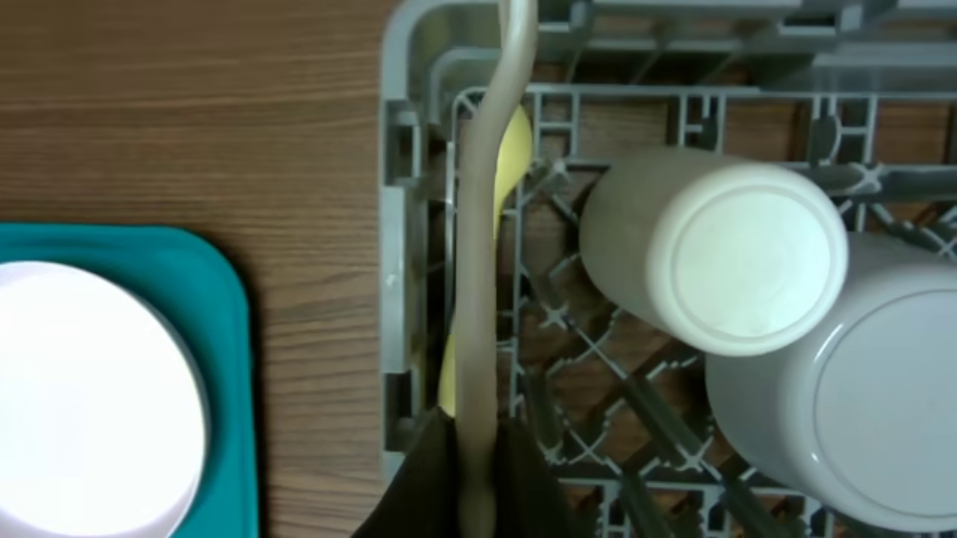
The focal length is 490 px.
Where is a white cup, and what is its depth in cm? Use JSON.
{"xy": [712, 236], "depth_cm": 13.8}
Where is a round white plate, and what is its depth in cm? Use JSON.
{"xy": [105, 425], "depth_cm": 28.4}
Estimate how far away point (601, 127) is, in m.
0.258
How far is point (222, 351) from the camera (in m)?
0.280
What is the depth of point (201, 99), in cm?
27.2
